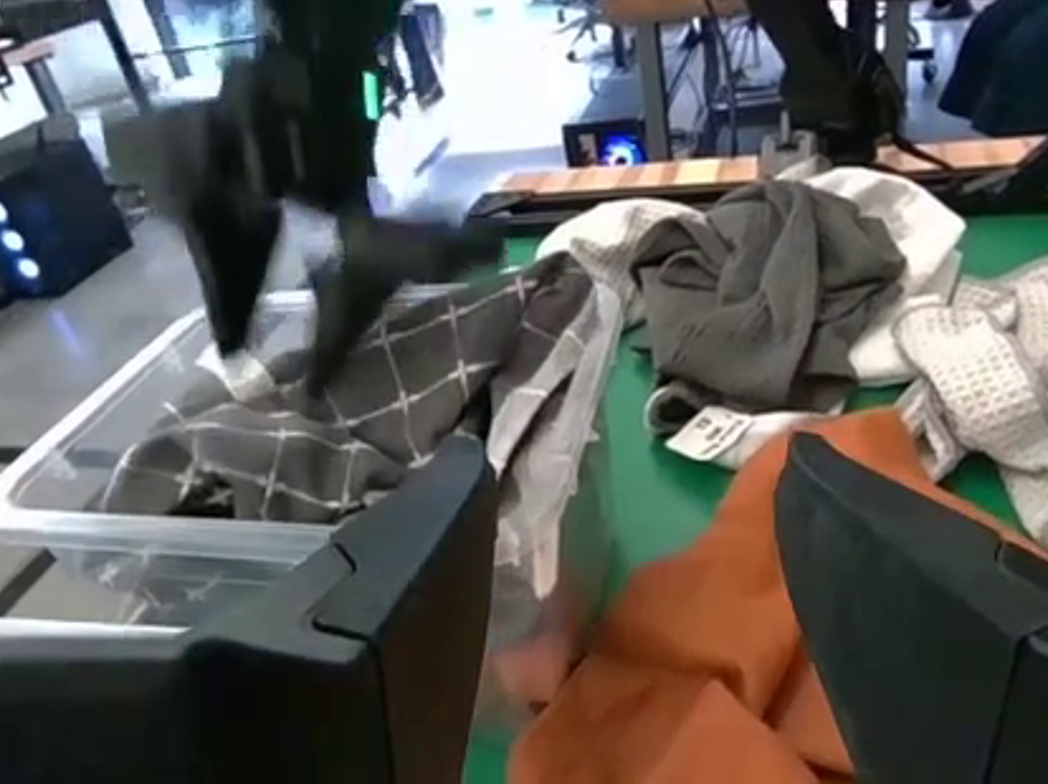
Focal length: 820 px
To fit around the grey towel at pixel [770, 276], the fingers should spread 17.3 centimetres.
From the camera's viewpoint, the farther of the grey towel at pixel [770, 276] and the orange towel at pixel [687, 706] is the grey towel.
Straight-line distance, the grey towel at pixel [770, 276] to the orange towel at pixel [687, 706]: 29.4 centimetres.
